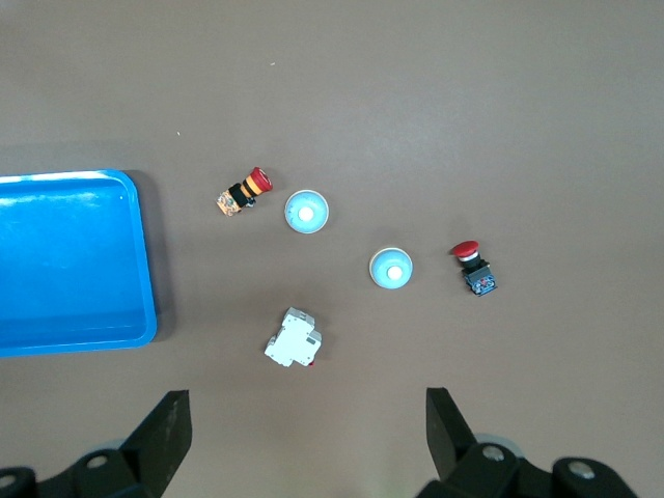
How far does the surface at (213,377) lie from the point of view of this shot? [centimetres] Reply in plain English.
The z-distance from the camera to the surface at (213,377) is 64.4 centimetres.
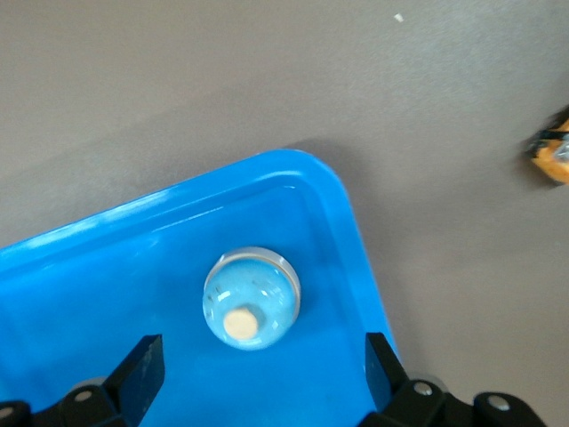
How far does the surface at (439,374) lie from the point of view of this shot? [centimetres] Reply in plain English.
The z-distance from the camera to the surface at (439,374) is 24.6 centimetres.
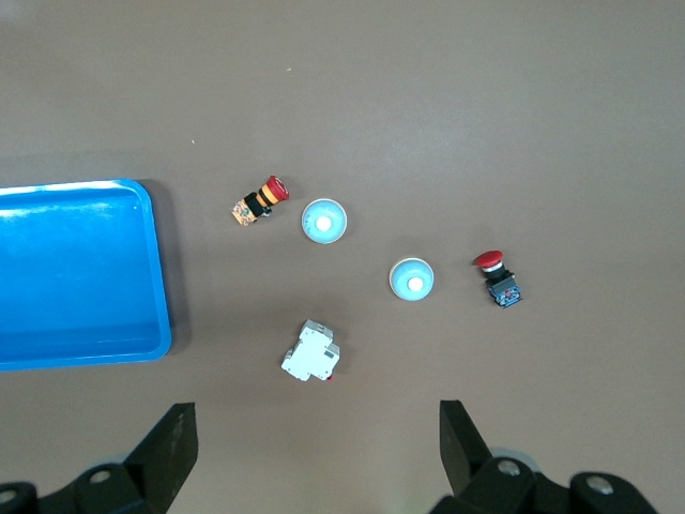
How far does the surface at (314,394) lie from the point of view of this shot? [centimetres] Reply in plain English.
The z-distance from the camera to the surface at (314,394) is 64.6 centimetres.
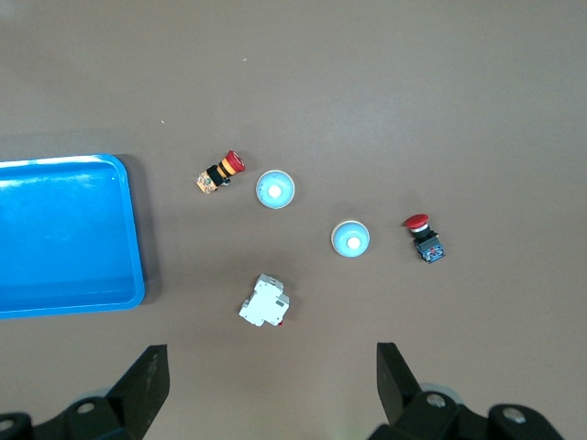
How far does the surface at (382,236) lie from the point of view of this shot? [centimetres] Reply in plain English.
The z-distance from the camera to the surface at (382,236) is 61.4 centimetres.
